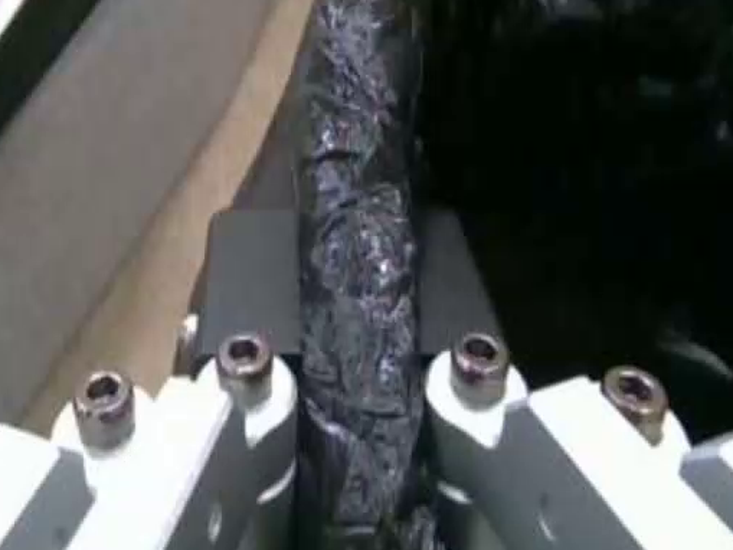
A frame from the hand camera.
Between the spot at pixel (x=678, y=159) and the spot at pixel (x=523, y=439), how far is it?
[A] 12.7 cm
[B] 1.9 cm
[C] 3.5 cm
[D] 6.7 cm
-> A
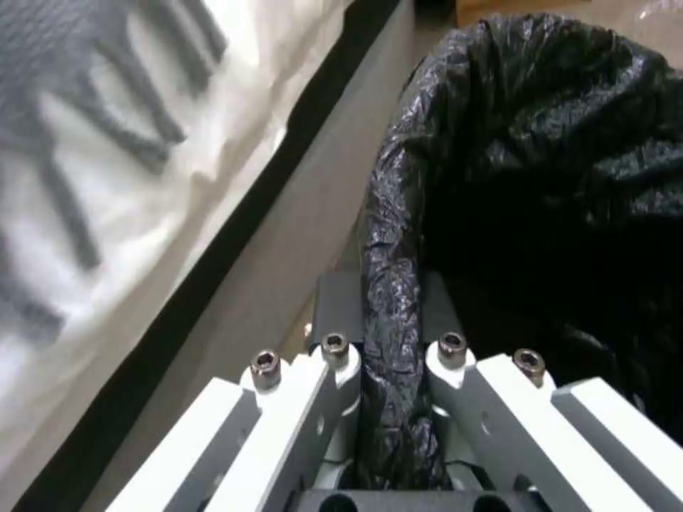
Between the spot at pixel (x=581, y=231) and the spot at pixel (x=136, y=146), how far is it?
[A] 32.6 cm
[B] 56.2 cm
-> A
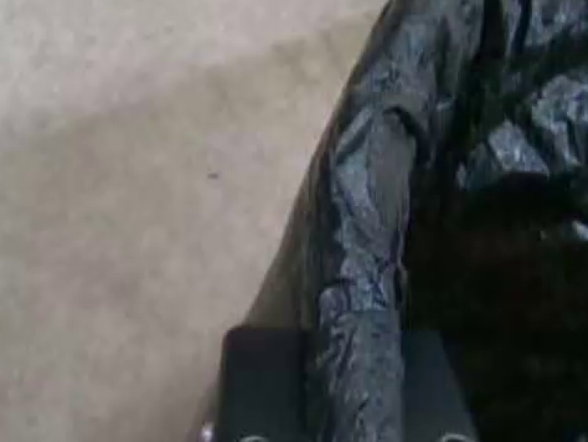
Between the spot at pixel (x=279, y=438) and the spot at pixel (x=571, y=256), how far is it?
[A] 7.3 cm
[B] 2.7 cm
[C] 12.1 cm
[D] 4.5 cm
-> C
